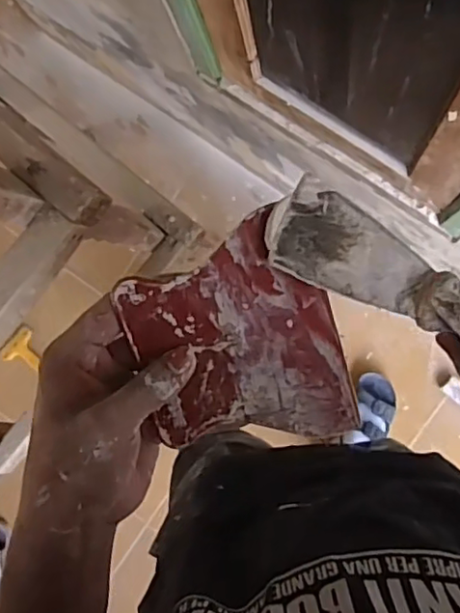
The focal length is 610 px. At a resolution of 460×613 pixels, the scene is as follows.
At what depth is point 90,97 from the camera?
149.0 cm

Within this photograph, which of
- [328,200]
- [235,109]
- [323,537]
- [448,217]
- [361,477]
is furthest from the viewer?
[235,109]

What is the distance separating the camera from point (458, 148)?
666mm

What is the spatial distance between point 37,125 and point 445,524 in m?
0.886

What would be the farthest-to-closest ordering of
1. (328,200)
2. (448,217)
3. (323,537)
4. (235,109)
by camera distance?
(235,109) → (448,217) → (323,537) → (328,200)

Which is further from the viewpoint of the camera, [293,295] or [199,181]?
[199,181]

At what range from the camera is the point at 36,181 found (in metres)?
0.690

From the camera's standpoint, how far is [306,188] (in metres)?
0.311

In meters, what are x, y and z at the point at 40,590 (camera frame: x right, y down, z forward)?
(-0.097, 0.144, 0.302)

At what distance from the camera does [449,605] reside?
0.341 m

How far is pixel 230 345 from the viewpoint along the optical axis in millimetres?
317

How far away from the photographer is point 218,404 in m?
0.322

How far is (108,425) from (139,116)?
131.8 centimetres

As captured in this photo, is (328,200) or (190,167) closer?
(328,200)

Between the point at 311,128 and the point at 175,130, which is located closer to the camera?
the point at 311,128

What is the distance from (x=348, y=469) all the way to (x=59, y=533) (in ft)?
0.976

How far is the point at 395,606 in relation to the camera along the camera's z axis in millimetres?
336

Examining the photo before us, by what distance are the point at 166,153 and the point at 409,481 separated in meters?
1.153

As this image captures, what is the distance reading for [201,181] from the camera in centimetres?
149.0

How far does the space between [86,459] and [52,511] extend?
1.32 inches

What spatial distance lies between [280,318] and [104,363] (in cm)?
9.4

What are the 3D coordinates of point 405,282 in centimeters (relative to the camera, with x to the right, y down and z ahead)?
(9.4, -1.3, 32.7)

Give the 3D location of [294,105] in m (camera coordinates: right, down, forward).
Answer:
(0.093, -0.289, 0.898)
